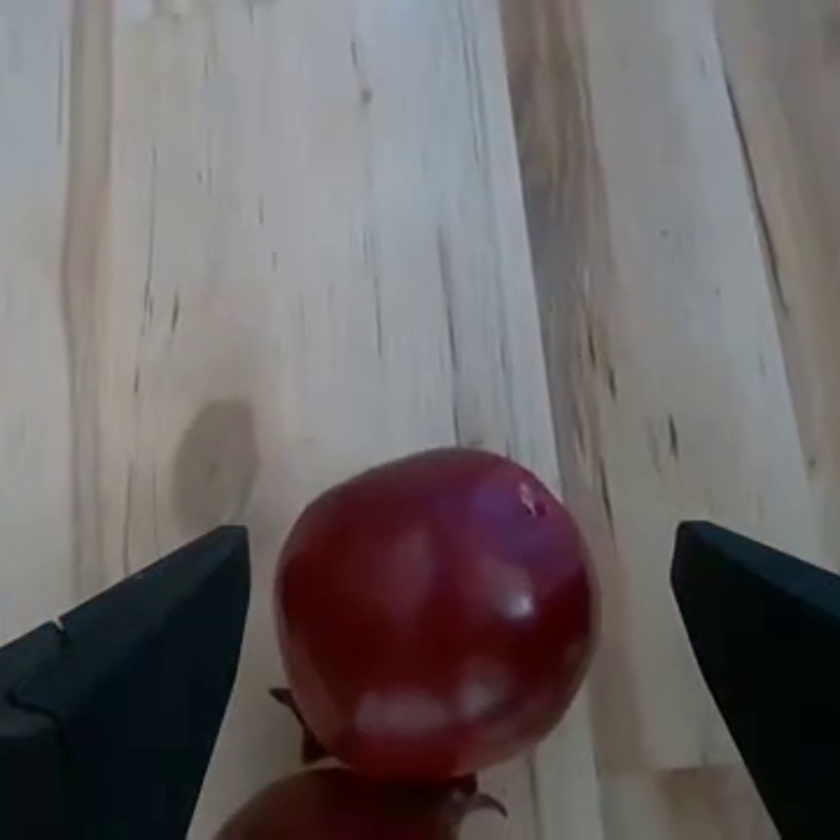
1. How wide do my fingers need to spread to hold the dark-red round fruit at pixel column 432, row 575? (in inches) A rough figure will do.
approx. 2 inches
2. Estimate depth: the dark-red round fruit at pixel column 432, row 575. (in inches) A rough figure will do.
approx. 4 inches
